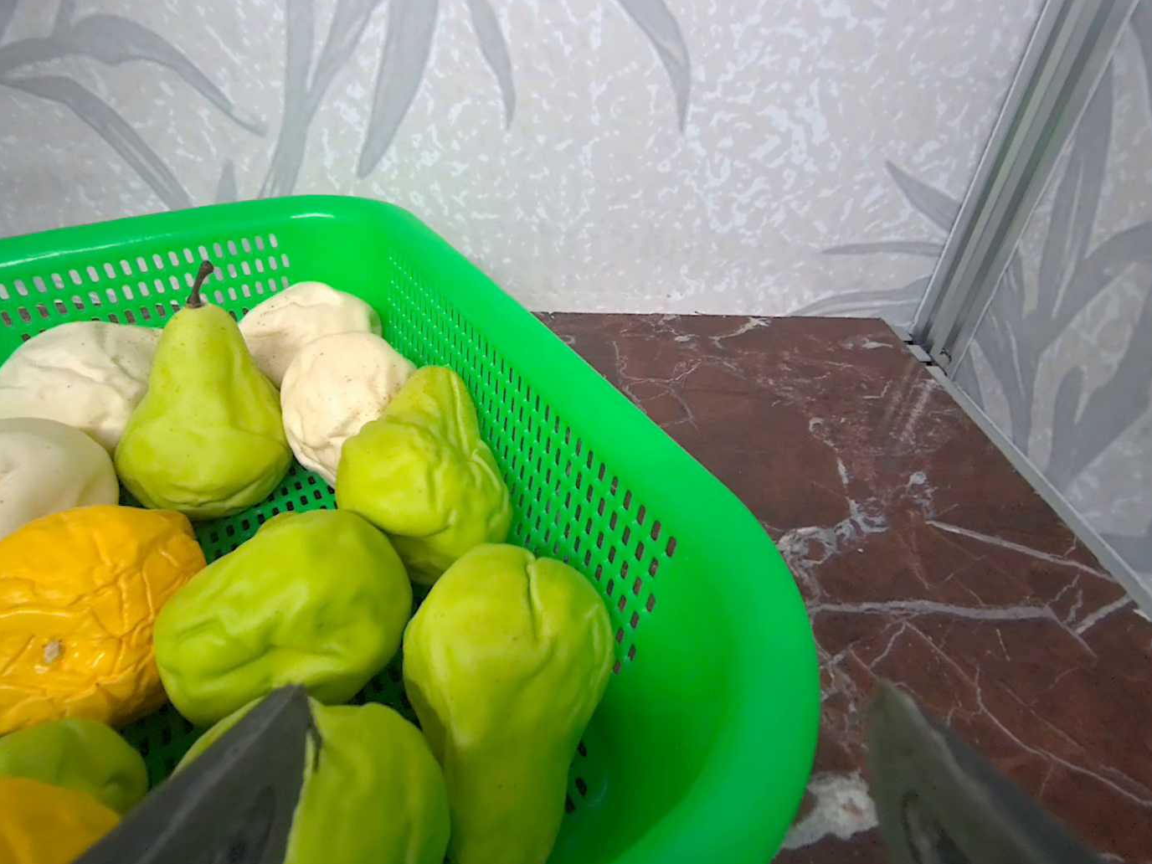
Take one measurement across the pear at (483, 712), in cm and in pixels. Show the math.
True size ≈ 5.0 cm
Endpoints: (405, 686), (577, 744)
Apparent size = √((577 − 405)² + (744 − 686)²) = 182 px
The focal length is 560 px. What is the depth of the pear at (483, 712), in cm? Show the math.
Distance from the camera = focal length × true size ÷ apparent size = 560 × 5.0 ÷ 182 = 15.4 cm
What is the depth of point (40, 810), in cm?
11.1
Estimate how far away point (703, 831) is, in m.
0.104
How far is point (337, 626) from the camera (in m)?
0.165
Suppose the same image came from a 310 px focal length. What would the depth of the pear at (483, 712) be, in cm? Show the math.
Distance from the camera = focal length × true size ÷ apparent size = 310 × 5.0 ÷ 182 = 8.5 cm
